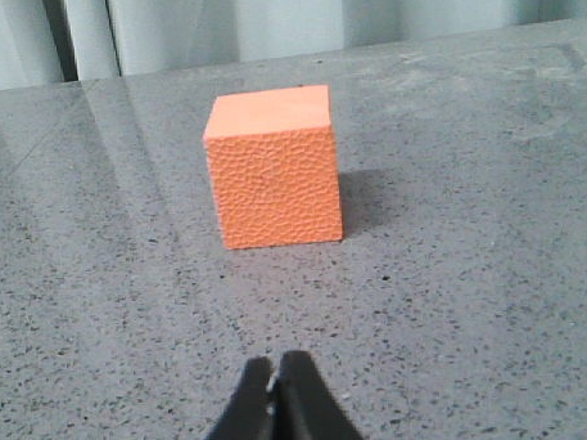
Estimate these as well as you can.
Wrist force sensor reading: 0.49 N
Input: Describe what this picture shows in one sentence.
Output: An orange block sits on a grey speckled surface, with the dark, blurry tip of what looks like a gripper at the bottom edge.
Input: With 9cm more along my pointing direction, would I still be short of the orange block at pixel <271, 183>? Return a boolean.
Output: True
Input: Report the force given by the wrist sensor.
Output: 0.49 N
Input: how much to nudge the hand left or right for the orange block at pixel <271, 183>
Output: 0.6cm to the left
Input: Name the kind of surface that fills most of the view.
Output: A grey speckled, stone-like surface
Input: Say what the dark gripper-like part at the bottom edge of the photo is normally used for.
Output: Grasping and holding objects
